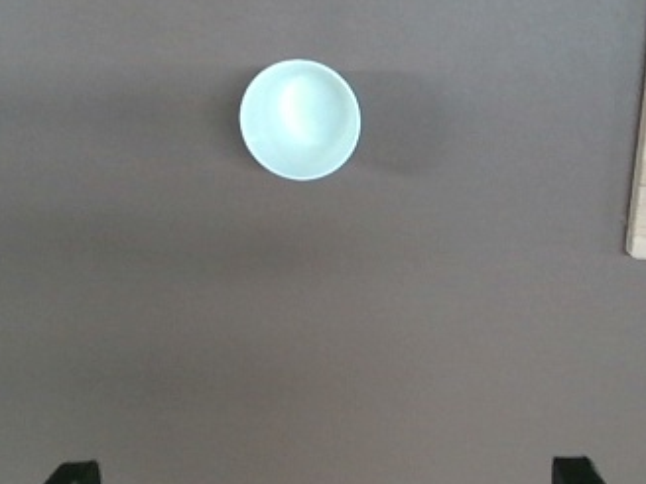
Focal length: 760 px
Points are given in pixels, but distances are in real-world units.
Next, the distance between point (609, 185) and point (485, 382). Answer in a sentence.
The 3D distance between point (609, 185) and point (485, 382) comes to 18.0 centimetres.
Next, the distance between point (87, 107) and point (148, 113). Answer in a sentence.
The 3D distance between point (87, 107) and point (148, 113) comes to 4.6 centimetres.
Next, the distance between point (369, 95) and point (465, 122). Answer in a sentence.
The 3D distance between point (369, 95) and point (465, 122) comes to 7.3 centimetres.
